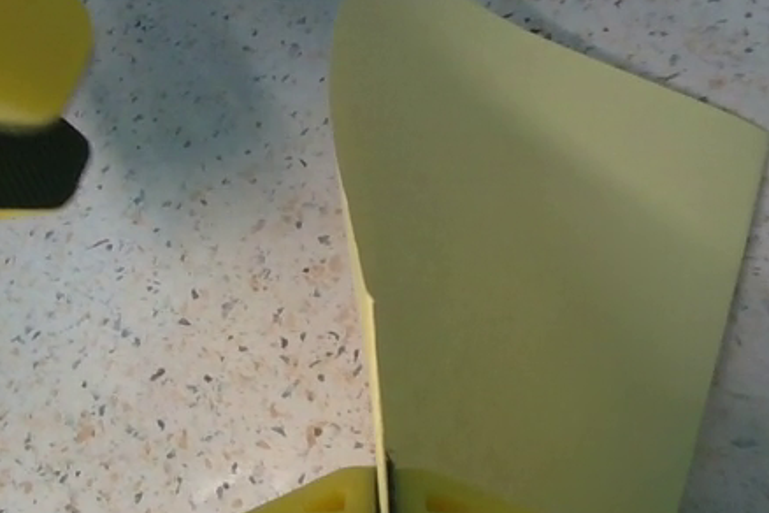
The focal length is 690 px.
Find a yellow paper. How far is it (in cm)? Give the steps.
Location: (548, 204)
Edges: (346, 199), (731, 297)
Span in the image = sqrt((731 - 346)^2 + (297 - 199)^2) = 397 px
True span ≈ 8.7 cm
Distance from the camera = focal length * true span / span in the image = 690 * 8.7 / 397 = 15.1 cm
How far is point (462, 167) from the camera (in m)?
0.160
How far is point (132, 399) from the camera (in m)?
0.172
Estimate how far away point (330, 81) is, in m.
0.188
